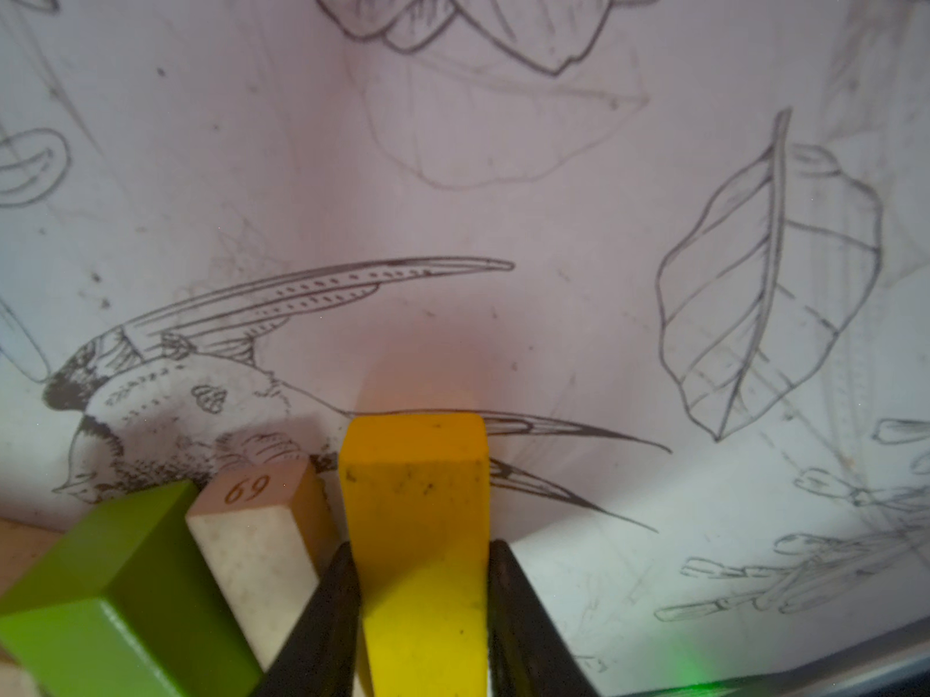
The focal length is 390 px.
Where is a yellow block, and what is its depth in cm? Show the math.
Position in the image: (414, 460)
Opposite edges: (353, 555), (487, 555)
Size in the image = 487 - 353 = 134 px
True size: about 2.9 cm
Depth = focal length * true size / size in the image = 390 * 2.9 / 134 = 8.4 cm
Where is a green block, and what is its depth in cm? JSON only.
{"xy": [115, 620], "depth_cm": 7.5}
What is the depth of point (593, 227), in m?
0.074
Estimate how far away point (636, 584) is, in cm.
10.4
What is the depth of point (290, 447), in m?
0.093
